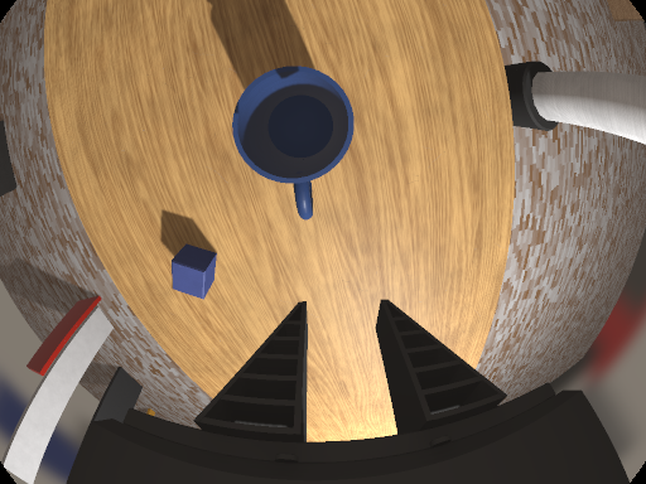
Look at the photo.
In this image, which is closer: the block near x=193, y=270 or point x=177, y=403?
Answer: block near x=193, y=270
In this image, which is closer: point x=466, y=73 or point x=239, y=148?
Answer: point x=239, y=148
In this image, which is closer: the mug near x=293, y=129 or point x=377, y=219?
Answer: mug near x=293, y=129
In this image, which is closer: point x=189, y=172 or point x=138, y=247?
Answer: point x=189, y=172
